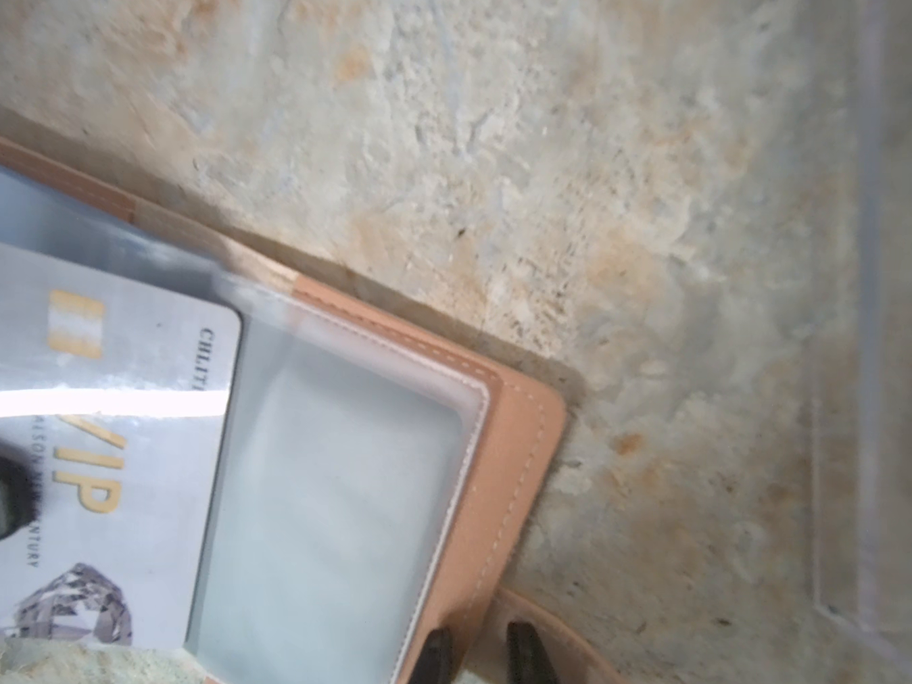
Looking at the image, how far left or right of the fingertips is the card holder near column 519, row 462? Looks like 0.7 centimeters to the right.
Does the extended centerline of the gripper come within 5 centimeters of the pale card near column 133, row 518? no
Would the gripper still be short of the pale card after advancing 4 centimeters in the direction it points? no
Looking down the gripper's axis, how far ahead of the tips is the card holder? 1.1 centimeters in the pointing direction.
